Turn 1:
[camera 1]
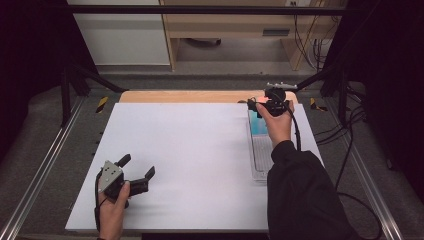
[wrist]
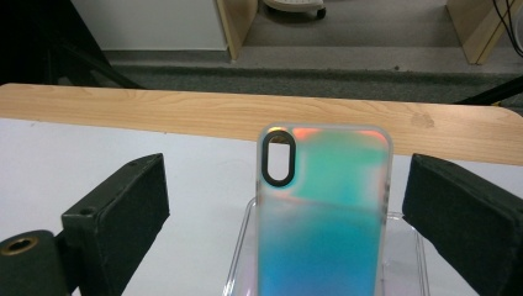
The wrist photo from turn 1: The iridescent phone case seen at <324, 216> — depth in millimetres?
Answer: The iridescent phone case seen at <324, 216> sits about 149 mm away.
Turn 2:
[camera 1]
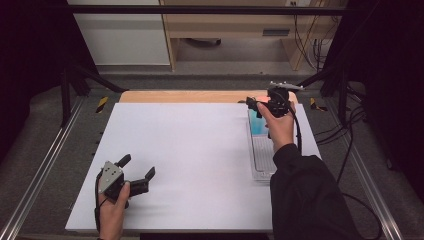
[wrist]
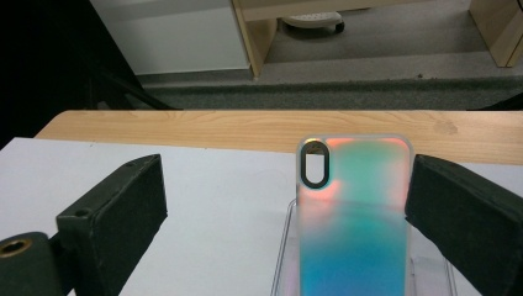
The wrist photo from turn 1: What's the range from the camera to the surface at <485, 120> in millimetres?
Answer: Looks like 296 mm.
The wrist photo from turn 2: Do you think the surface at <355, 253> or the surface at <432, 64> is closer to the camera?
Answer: Pretty sure it's the surface at <355, 253>.
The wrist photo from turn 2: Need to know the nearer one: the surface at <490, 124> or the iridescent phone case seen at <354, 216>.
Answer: The iridescent phone case seen at <354, 216> is in front.
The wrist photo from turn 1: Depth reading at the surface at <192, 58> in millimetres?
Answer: Maybe 1517 mm.
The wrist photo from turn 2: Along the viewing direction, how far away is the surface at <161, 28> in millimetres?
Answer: Estimated at 1411 mm.
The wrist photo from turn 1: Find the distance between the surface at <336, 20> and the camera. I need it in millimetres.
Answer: About 1605 mm from the camera.
